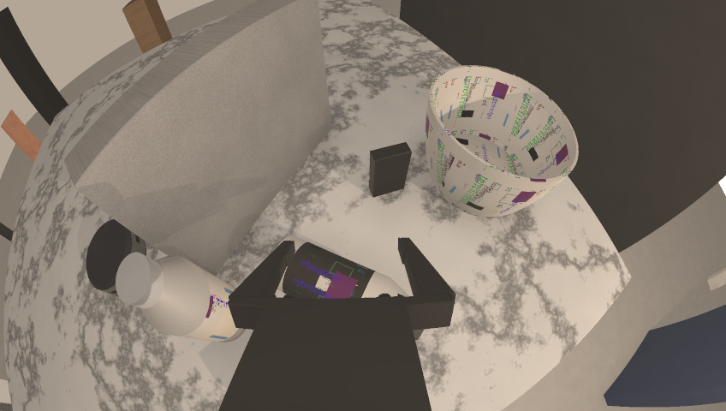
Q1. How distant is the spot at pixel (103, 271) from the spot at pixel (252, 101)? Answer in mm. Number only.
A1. 240

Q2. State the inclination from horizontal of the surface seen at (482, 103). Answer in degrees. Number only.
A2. 80

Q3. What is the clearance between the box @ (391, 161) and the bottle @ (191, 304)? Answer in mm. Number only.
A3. 155

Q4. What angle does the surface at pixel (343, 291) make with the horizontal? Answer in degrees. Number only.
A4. 12

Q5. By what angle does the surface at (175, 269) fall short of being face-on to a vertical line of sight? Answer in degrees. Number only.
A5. 59

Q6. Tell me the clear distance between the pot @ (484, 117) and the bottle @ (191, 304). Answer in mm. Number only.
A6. 198

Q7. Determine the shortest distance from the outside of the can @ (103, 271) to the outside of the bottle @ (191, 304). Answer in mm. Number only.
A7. 88

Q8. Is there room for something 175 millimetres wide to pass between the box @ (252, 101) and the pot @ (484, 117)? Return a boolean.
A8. False

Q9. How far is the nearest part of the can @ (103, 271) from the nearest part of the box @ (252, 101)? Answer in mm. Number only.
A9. 58

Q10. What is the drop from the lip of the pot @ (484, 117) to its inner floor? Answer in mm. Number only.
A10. 89

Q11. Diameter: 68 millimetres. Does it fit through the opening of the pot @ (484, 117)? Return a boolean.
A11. True

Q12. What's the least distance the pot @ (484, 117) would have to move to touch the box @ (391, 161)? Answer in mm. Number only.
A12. 19

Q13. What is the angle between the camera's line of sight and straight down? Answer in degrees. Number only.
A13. 29

